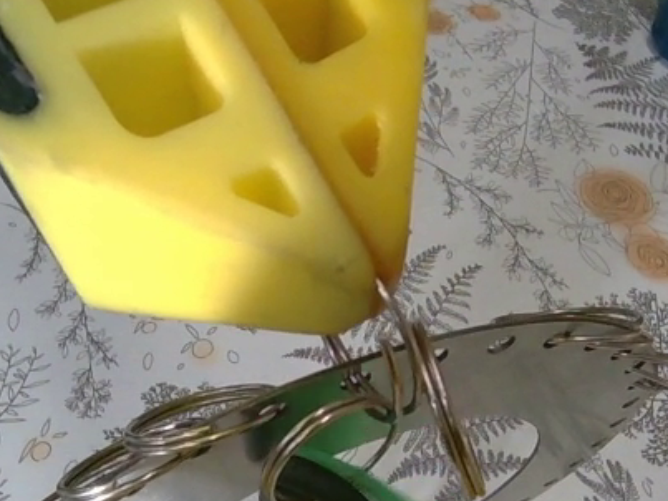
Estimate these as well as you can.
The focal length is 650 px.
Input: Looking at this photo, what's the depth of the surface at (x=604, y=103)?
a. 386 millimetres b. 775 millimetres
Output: a.
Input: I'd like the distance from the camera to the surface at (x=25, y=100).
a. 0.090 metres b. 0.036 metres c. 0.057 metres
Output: c.
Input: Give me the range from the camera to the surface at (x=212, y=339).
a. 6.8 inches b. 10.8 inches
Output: b.
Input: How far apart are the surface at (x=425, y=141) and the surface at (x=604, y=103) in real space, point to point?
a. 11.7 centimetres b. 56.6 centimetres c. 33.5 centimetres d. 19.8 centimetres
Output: a.
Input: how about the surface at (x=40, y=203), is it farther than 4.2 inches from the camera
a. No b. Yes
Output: a.
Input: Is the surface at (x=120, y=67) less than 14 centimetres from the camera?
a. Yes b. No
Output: a.
